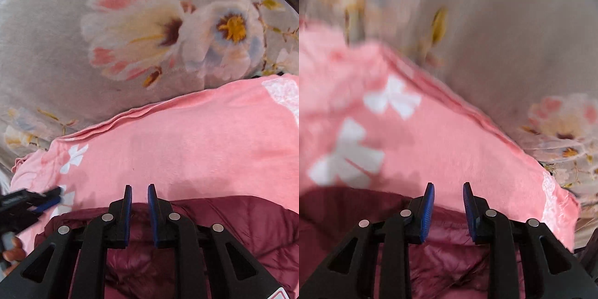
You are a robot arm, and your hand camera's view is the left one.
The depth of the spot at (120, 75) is 0.229 m.
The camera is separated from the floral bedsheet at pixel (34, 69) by 0.177 m.
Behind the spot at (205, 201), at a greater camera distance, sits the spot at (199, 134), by 0.070 m.
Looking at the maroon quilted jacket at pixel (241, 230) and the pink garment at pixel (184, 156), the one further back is the pink garment.
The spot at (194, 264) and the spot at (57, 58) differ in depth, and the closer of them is the spot at (194, 264).
